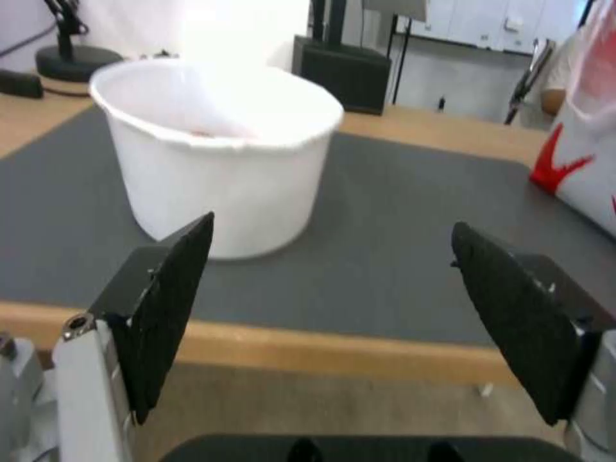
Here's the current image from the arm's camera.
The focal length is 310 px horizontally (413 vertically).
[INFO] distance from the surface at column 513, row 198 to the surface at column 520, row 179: 10 cm.
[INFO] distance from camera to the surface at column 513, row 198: 48 cm.
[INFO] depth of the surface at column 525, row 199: 49 cm.
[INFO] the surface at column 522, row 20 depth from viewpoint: 268 cm.
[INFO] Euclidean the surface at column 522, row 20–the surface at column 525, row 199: 300 cm.
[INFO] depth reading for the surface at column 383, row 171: 48 cm.
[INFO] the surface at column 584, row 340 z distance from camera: 7 cm.
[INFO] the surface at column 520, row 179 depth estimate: 55 cm.
